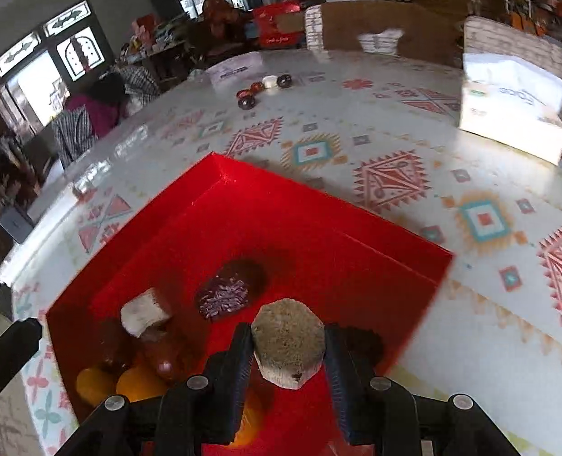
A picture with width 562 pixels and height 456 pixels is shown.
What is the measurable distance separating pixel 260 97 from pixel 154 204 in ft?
0.959

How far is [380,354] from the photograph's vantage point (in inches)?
4.91

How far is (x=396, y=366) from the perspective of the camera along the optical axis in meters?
0.133

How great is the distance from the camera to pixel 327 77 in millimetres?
443

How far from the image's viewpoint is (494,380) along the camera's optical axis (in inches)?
4.24

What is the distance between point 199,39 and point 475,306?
11.977ft

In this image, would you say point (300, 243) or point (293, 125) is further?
point (293, 125)

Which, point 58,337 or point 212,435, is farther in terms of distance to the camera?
point 58,337

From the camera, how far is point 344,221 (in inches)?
7.37

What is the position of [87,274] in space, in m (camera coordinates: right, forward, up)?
(-0.175, 0.205, -0.037)

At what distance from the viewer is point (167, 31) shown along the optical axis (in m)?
2.715

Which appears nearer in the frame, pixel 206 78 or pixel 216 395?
pixel 216 395

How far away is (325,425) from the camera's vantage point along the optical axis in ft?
0.388

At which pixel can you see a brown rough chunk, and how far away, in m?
(288,348), 0.103 m

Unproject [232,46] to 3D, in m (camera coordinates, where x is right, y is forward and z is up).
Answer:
(-0.573, 2.803, 2.202)

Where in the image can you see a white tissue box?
(511,113)

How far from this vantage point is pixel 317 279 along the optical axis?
179mm

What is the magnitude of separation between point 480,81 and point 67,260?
0.543 metres

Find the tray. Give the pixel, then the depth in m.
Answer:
(334, 235), 0.200 m

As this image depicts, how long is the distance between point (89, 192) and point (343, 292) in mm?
432
